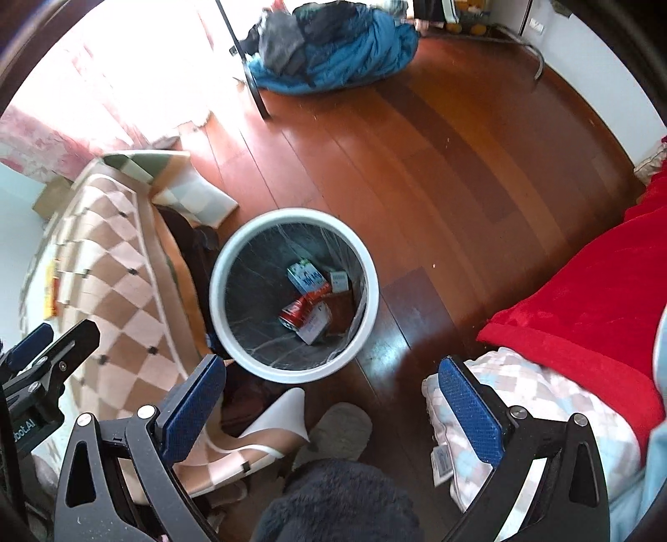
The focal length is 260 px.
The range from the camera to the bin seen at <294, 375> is 323 mm.
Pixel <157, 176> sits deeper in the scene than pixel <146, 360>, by 173 mm.
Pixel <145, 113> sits 600 mm from the camera.
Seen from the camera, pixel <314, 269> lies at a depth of 506 mm.
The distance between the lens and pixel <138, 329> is 256 mm.
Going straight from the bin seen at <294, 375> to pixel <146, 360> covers 195 mm.
